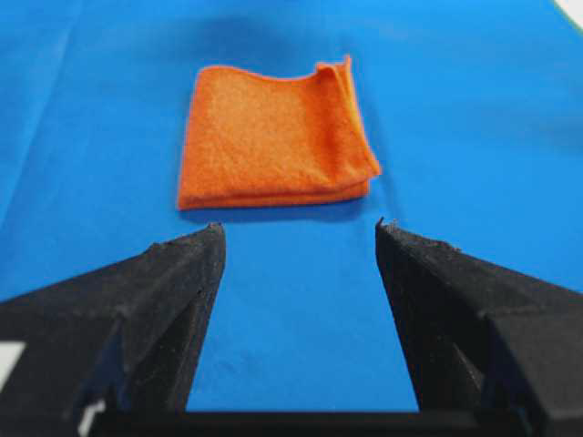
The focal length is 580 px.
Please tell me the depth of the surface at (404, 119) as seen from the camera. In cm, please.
About 49 centimeters.
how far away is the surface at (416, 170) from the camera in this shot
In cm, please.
Estimated at 44 centimeters.
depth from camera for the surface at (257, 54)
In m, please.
Approximately 0.56 meters.
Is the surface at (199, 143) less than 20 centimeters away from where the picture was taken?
No.
